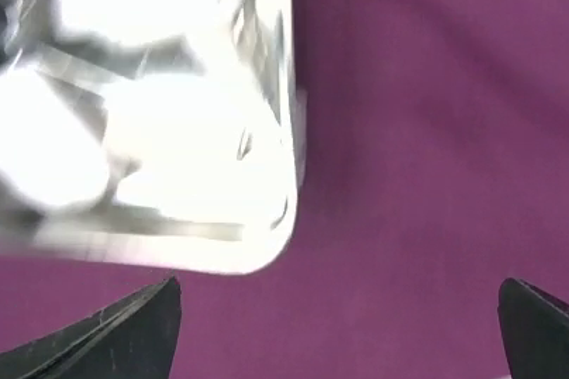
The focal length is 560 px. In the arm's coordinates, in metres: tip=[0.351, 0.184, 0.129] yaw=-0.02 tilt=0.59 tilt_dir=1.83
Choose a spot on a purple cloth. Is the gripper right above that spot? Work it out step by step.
Purple cloth: pixel (540, 68)
Where the gripper would land: (387, 184)
Gap right in the picture ≈ 0.064 m
Gap up in the picture ≈ 0.054 m
Picture right, in the arm's axes = (cos(yaw), sin(yaw)) = (cos(-0.02), sin(-0.02)) = (1.000, -0.020)
Picture up, in the arm's axes = (-sin(yaw), cos(yaw)) = (0.020, 1.000)
Move = gap right * picture right + gap up * picture up = 0.064 * (1.000, -0.020) + 0.054 * (0.020, 1.000) = (0.065, 0.053) m
Goal = tip + move = (0.351, 0.184) + (0.065, 0.053) = (0.416, 0.237) m
Length of the move = sqrt(0.065^2 + 0.053^2) = 0.084 m
Lined up (within 0.02 m)? 0.084 >= 0.02, so no
